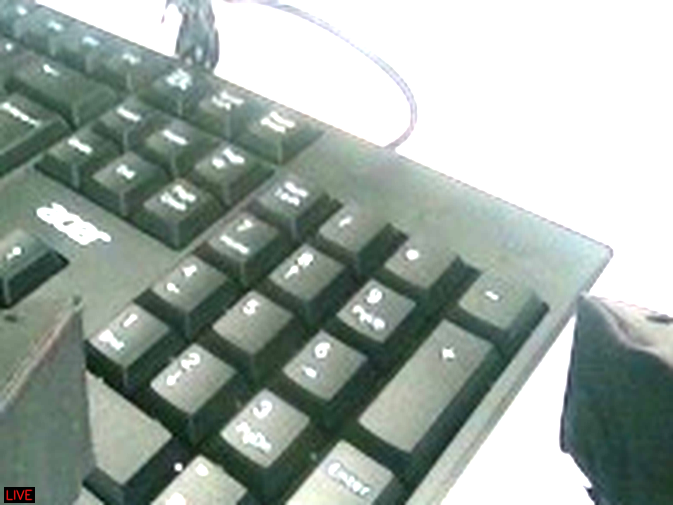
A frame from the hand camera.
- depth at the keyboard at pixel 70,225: 187 millimeters
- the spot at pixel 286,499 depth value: 135 millimeters
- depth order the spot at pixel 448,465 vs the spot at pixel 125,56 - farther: the spot at pixel 125,56
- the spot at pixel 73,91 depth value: 223 millimeters
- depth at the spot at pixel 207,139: 208 millimeters
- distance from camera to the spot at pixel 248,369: 154 millimeters
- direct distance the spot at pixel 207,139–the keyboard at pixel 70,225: 45 millimeters
